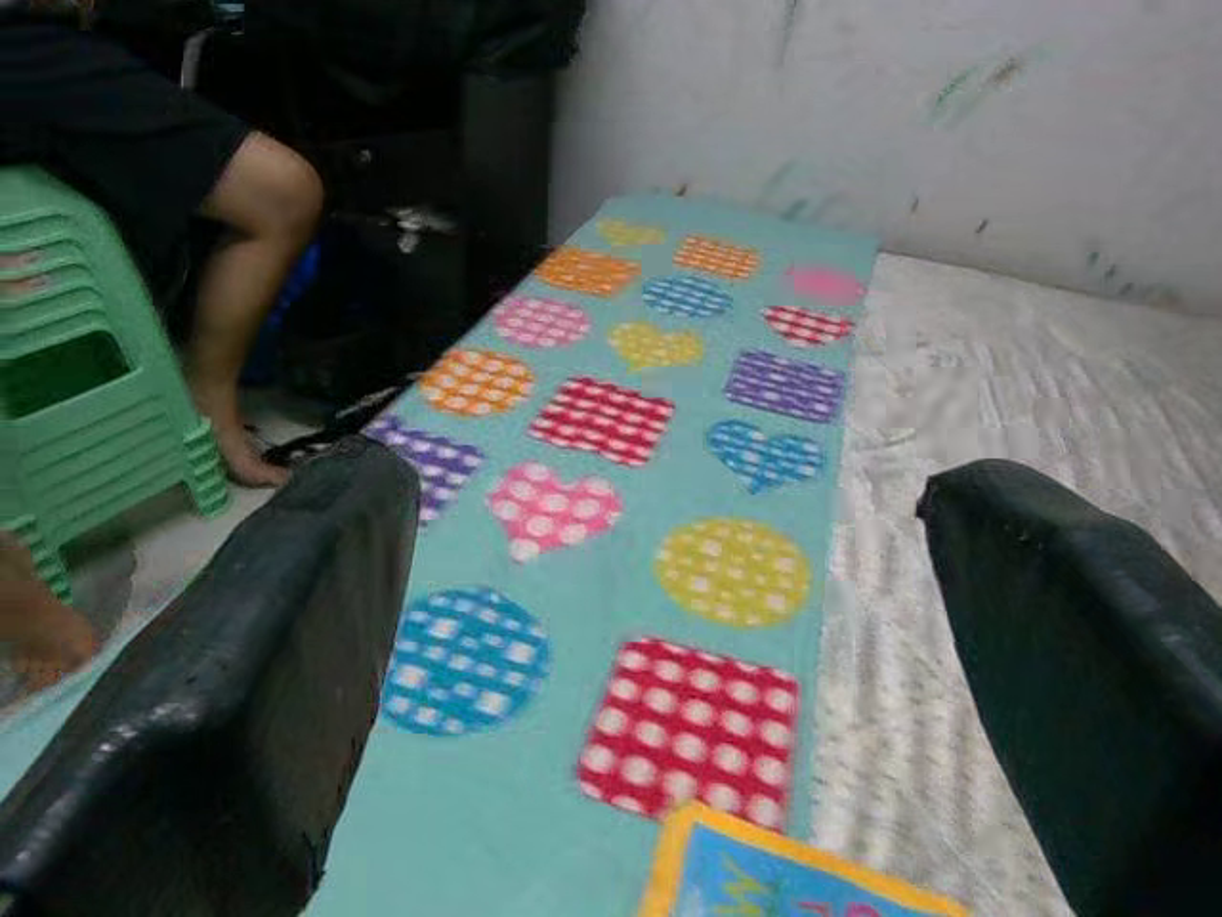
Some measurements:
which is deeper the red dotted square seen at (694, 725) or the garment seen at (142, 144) garment
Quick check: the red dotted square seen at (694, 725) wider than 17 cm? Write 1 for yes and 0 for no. 0
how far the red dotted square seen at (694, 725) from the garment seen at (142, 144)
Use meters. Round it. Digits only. 0.93
